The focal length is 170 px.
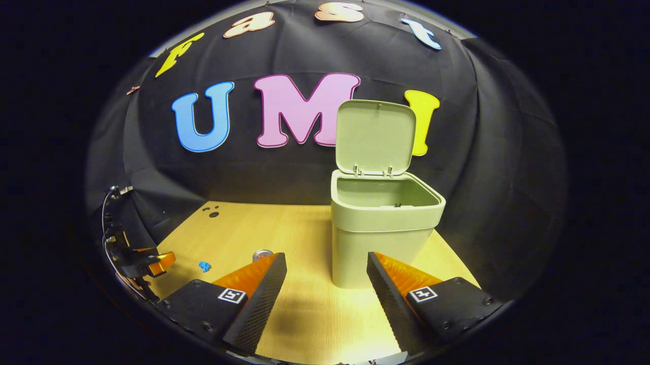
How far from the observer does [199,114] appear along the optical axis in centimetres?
42.2

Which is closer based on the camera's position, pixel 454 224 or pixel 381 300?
pixel 381 300

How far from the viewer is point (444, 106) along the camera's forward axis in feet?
1.476

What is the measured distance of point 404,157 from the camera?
0.365 m

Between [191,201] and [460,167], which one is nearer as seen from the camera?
[460,167]

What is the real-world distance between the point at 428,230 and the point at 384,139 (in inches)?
9.68

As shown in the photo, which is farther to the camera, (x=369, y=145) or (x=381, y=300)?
(x=369, y=145)

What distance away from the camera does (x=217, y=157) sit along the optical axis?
1.843ft

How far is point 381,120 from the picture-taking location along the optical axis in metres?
0.328

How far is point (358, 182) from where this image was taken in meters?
0.411

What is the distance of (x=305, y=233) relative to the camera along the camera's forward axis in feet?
1.868

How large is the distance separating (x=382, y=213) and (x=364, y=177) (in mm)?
178

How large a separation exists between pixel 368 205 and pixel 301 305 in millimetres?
360

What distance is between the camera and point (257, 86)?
413 mm

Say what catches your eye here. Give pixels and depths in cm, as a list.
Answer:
- bin (382,228): 23.1 cm

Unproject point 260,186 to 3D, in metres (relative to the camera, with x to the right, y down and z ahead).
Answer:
(-0.279, -0.004, 0.670)

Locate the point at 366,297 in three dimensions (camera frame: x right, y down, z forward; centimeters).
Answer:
(10.4, 31.0, 30.7)

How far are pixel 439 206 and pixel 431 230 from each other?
0.181ft
